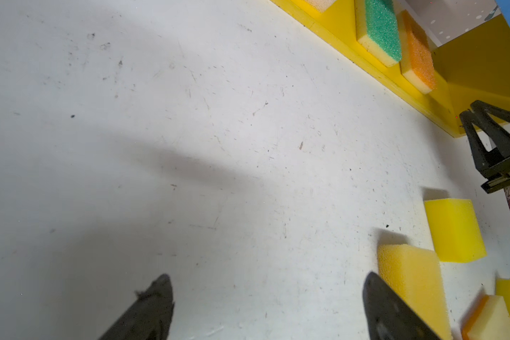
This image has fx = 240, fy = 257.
### From the camera, which is not to the left of the other, the green-topped sponge located at x=374, y=12 or the yellow sponge located at x=455, y=232?
[A] the green-topped sponge [B] the yellow sponge
B

### From the camera's view, which way should the green-topped sponge located at x=374, y=12 be slid if it is meant to get closer to the yellow sponge located at x=455, y=232 sideways: right or left?
[A] left [B] right
B

